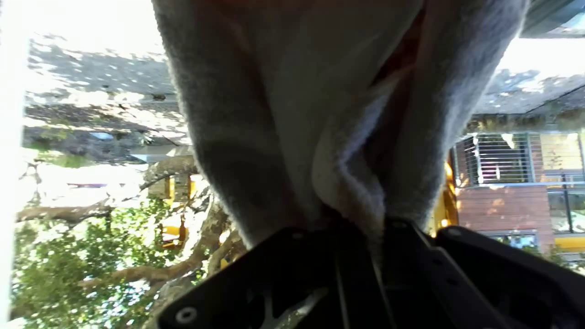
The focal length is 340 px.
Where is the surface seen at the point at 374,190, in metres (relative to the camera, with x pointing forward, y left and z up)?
(0.121, -0.029, -0.008)

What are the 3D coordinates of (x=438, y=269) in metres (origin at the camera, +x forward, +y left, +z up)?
(0.094, -0.040, -0.029)

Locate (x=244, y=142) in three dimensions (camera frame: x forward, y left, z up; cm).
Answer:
(13.6, 2.0, 1.0)

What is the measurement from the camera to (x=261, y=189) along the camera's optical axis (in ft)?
0.462

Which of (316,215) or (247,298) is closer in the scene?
(247,298)

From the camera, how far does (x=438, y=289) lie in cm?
8.6

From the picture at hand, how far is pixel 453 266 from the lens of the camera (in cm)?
9.5

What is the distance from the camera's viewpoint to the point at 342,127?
0.114m

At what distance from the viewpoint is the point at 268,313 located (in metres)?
0.104

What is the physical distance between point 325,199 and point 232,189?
41 mm

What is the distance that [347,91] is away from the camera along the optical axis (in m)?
0.117

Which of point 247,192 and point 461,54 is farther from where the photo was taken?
point 247,192

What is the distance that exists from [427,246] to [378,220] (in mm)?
18

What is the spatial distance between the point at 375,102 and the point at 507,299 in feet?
0.243

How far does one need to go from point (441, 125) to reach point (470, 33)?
0.029 metres

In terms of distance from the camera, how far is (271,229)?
0.469 ft

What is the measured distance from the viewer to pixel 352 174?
11.6 cm

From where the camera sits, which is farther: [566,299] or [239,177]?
[239,177]

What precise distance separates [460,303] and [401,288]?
0.021m

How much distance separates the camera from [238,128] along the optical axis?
0.134 metres
